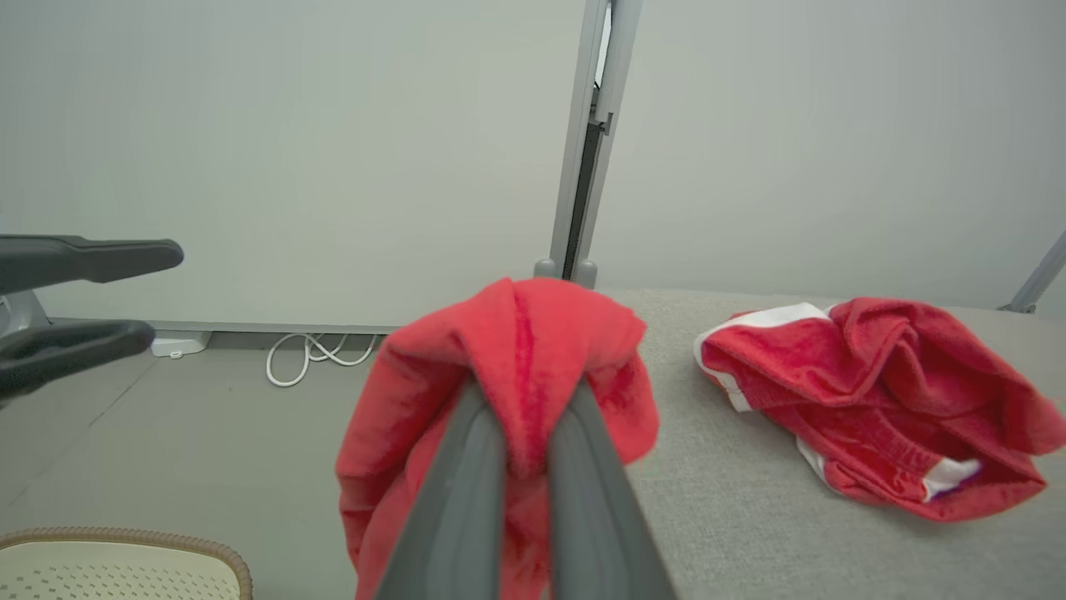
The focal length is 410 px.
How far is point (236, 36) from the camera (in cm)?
52.9
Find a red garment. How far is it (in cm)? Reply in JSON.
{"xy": [919, 422], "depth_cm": 22.5}
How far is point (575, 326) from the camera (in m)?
0.080
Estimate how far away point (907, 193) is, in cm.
74.4
